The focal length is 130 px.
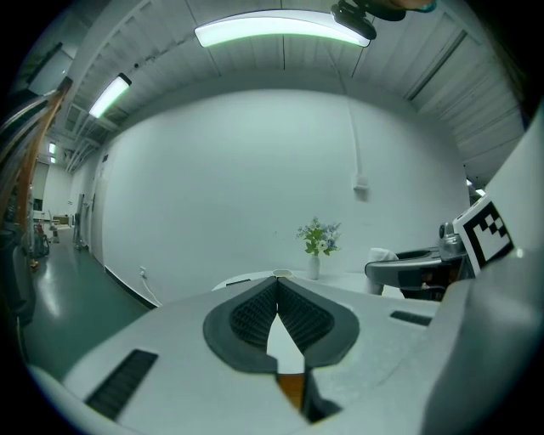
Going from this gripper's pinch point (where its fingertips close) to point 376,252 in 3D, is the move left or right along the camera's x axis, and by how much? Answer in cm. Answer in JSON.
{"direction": "right", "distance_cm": 13.7}

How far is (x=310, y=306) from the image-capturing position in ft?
0.22

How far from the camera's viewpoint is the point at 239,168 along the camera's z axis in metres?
0.81

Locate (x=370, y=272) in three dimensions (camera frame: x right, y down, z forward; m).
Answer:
(0.128, 0.076, 0.139)

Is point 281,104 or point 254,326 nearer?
point 254,326

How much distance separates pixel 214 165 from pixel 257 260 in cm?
70.8

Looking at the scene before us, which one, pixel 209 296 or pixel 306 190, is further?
pixel 306 190

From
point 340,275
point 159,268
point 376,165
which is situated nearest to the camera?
point 340,275

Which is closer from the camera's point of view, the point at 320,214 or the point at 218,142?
the point at 320,214

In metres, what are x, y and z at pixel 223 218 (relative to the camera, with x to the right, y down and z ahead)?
(-0.325, 0.022, 0.792)

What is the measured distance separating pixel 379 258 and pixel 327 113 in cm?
110.4

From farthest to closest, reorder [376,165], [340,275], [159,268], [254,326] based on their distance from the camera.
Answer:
[159,268] > [376,165] > [340,275] > [254,326]

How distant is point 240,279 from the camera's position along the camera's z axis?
1.735 ft

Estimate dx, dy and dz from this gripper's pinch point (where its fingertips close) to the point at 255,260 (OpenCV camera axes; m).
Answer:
(-0.120, 0.224, 0.648)

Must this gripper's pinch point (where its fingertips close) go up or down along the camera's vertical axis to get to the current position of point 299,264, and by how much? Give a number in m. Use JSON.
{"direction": "down", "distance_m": 0.244}

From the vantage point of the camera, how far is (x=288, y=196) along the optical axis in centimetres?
77.0

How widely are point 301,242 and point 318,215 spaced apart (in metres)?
0.19

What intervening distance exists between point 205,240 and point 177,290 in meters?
0.53

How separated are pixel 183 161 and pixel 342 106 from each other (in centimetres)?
136.8

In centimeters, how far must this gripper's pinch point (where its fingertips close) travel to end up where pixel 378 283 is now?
13.6

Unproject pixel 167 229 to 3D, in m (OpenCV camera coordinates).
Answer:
(-0.818, 0.112, 0.825)

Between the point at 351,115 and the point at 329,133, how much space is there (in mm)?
315

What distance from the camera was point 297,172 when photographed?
77.6 centimetres

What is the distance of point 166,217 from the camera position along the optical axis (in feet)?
2.74

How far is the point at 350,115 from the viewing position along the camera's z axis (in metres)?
0.78

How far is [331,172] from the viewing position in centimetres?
76.0

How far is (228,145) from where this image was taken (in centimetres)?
82.8
